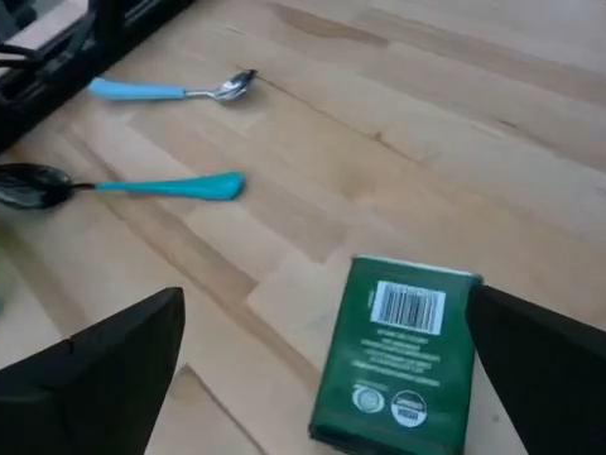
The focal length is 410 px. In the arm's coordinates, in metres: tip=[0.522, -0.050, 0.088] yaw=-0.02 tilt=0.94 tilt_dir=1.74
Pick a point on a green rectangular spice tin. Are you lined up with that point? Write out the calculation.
Green rectangular spice tin: pixel (392, 405)
Where the gripper would land if lowered straight down: (358, 368)
Offset right in the picture ≈ 0.011 m
Offset up in the picture ≈ -0.015 m
Picture right, in the arm's axes = (cos(yaw), sin(yaw)) = (cos(-0.02), sin(-0.02)) = (1.000, -0.020)
Picture up, in the arm's axes = (-sin(yaw), cos(yaw)) = (0.020, 1.000)
Move = offset right × picture right + offset up × picture up = 0.011 × (1.000, -0.020) + (-0.015) × (0.020, 1.000) = (0.011, -0.015) m
Target = tip + move = (0.522, -0.050) + (0.011, -0.015) = (0.533, -0.065) m
Distance to move = √(0.011² + (-0.015)²) = 0.019 m
Lined up (within 0.02 m)? 0.019 < 0.02, so yes
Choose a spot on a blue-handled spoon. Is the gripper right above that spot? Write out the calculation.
Blue-handled spoon: pixel (29, 187)
Where the gripper would land if lowered straight down: (358, 368)
Offset right in the picture ≈ -0.227 m
Offset up in the picture ≈ 0.144 m
Picture right, in the arm's axes = (cos(yaw), sin(yaw)) = (cos(-0.02), sin(-0.02)) = (1.000, -0.020)
Picture up, in the arm's axes = (-sin(yaw), cos(yaw)) = (0.020, 1.000)
Move = offset right × picture right + offset up × picture up = -0.227 × (1.000, -0.020) + 0.144 × (0.020, 1.000) = (-0.224, 0.149) m
Target = tip + move = (0.522, -0.050) + (-0.224, 0.149) = (0.298, 0.099) m
Distance to move = √((-0.224)² + 0.149²) = 0.269 m
Lined up (within 0.02 m)? 0.269 ≥ 0.02, so no
